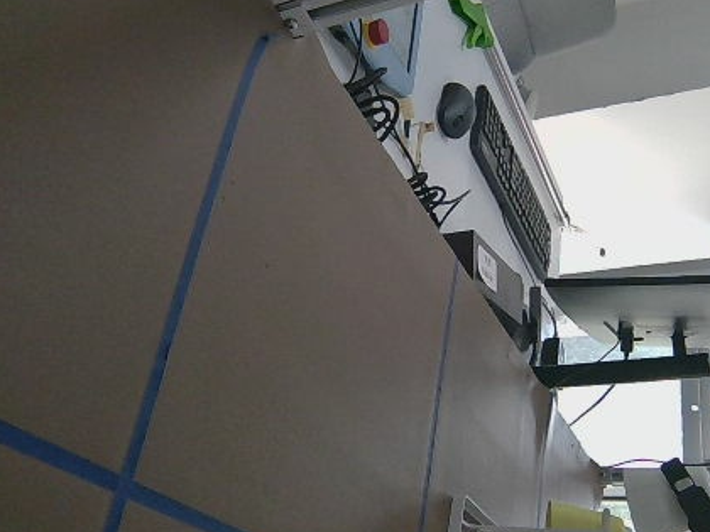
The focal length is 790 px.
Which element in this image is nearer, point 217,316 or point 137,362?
point 137,362

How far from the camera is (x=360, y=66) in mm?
965

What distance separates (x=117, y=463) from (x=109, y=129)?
18.6 centimetres

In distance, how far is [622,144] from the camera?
2.512 m

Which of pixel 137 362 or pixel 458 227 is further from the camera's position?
pixel 458 227

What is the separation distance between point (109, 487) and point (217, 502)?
9.3cm

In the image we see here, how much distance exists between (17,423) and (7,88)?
0.533 feet

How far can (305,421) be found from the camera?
1.956 ft

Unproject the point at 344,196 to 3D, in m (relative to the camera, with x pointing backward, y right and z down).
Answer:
(-0.691, -0.009, -0.060)

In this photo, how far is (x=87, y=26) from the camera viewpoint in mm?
450

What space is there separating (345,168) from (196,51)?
200 millimetres

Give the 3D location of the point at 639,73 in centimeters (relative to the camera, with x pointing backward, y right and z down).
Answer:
(-236.8, 86.0, -58.2)

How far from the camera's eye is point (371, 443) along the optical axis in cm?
68.5

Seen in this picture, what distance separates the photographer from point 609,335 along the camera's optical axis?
136.0cm

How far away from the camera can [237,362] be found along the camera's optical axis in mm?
532

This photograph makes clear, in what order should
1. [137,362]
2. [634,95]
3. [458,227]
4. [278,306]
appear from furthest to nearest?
[634,95], [458,227], [278,306], [137,362]

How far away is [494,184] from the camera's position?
4.547 ft

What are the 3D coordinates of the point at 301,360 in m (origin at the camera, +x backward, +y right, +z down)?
(-0.601, -0.041, 0.073)

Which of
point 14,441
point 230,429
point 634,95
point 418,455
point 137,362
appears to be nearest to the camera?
point 14,441

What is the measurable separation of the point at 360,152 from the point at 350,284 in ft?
0.424

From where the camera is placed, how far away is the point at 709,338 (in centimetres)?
130.3

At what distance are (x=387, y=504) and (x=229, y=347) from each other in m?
0.263

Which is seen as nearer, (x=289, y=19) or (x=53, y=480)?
(x=53, y=480)
